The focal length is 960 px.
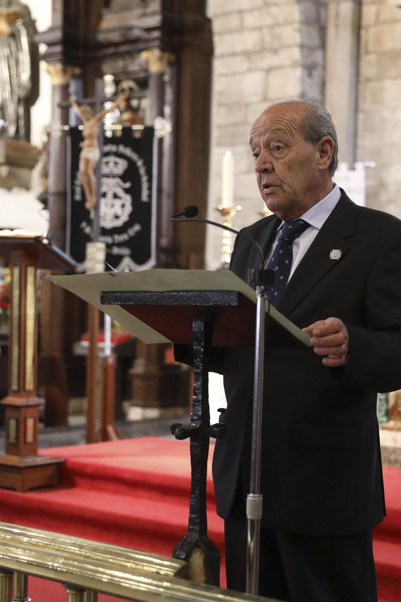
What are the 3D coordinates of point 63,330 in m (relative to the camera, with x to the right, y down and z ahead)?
(-1.35, 0.29, 9.46)

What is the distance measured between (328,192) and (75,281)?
0.56 meters

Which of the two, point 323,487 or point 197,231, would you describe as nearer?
point 323,487

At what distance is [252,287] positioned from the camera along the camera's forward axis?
1596mm

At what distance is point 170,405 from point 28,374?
4462mm

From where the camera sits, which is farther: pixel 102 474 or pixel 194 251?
pixel 194 251

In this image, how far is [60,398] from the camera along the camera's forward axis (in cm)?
845

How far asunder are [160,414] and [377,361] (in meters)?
7.37

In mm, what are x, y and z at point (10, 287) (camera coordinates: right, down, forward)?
(-910, -66, 4635)

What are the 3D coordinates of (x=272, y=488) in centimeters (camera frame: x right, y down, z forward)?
(14, 36, 183)

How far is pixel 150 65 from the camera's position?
9233 mm

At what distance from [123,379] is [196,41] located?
3.33 meters

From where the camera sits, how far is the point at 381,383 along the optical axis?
173 centimetres

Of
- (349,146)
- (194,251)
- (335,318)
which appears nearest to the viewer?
(335,318)

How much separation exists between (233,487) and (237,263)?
48 centimetres

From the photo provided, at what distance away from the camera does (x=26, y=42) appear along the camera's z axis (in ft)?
34.8

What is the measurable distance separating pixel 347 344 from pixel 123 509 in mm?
2707

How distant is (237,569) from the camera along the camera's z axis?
1929mm

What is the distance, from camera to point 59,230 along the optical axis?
9724 millimetres

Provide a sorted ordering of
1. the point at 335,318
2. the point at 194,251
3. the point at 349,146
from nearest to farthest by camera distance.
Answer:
the point at 335,318 → the point at 349,146 → the point at 194,251

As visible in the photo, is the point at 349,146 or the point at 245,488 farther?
the point at 349,146

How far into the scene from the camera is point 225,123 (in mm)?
6945

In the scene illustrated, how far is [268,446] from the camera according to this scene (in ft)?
6.07
